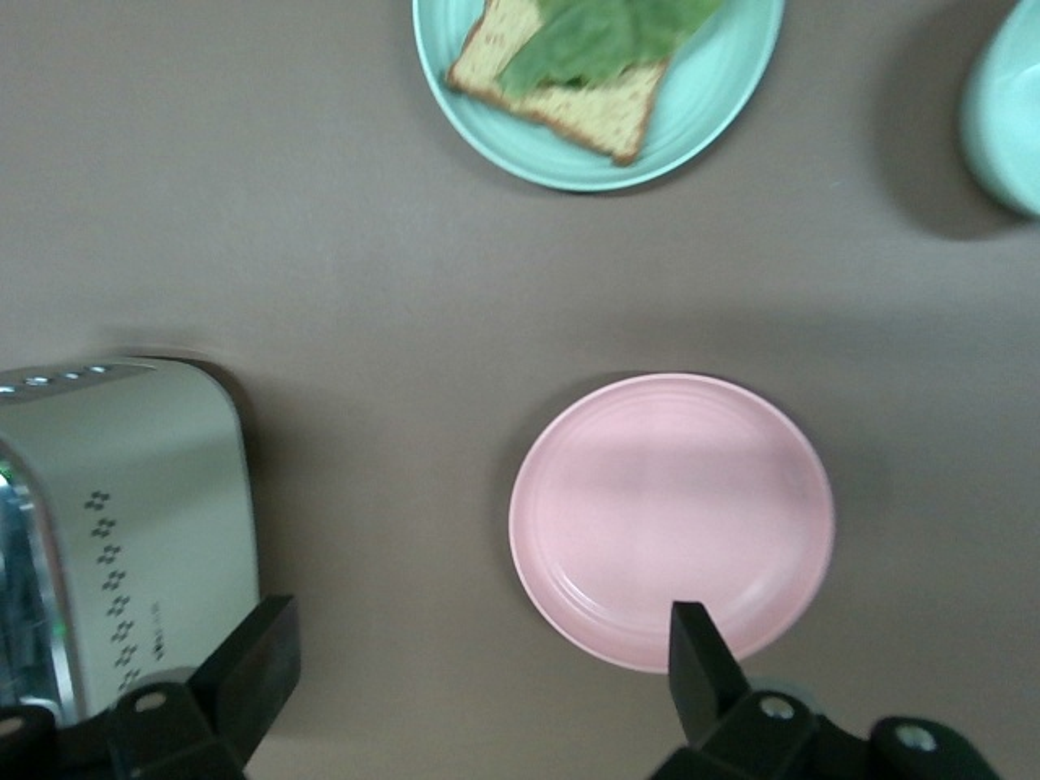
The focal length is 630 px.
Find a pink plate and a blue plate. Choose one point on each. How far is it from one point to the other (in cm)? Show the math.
Pink plate: pixel (673, 488), depth ≈ 40.9 cm
Blue plate: pixel (717, 72), depth ≈ 35.5 cm
Difference in the image plane ≈ 24.4 cm
Depth difference = 40.9 − 35.5 = 5.4 cm
Total distance = √(difference in the image plane² + depth difference²) = √(24.4² + 5.4²) = 25.0 cm
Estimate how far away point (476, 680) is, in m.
0.450
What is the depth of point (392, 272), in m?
0.398
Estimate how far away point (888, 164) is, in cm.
36.2
